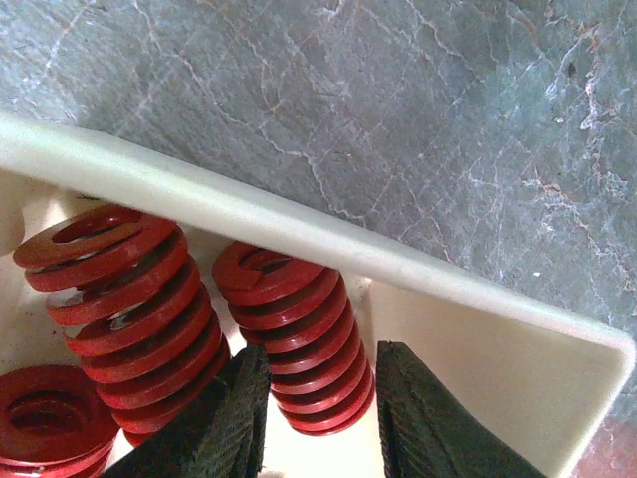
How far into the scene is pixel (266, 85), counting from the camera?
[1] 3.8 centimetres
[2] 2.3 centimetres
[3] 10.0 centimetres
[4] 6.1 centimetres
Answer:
3
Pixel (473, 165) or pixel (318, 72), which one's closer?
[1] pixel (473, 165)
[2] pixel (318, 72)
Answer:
2
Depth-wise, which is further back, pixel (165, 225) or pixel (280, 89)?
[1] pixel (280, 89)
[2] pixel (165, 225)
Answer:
1
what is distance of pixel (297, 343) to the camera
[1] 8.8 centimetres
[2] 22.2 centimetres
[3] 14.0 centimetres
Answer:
1
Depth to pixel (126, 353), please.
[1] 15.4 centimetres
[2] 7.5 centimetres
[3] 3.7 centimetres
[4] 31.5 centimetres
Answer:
2
